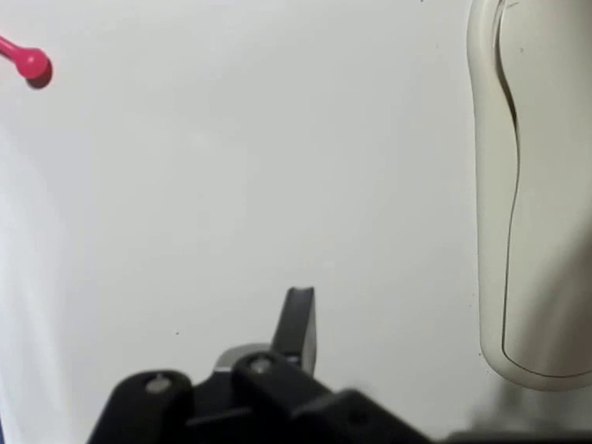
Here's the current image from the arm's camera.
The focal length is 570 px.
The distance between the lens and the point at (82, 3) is 15 inches.
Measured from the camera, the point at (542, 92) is 14 inches away.
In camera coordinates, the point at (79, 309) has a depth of 16 inches.
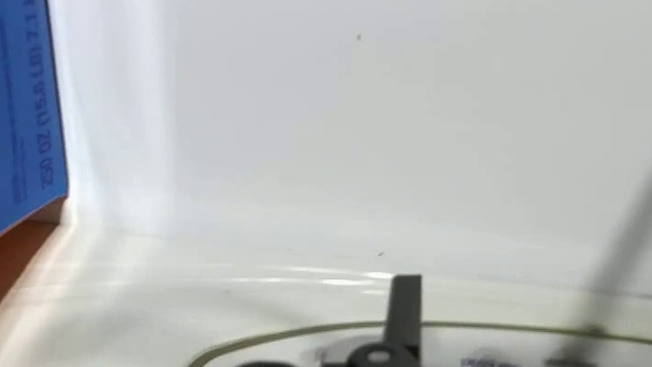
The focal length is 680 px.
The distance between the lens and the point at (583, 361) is 11 inches.
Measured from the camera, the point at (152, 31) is 12 inches away.
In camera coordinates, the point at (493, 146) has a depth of 11 inches.
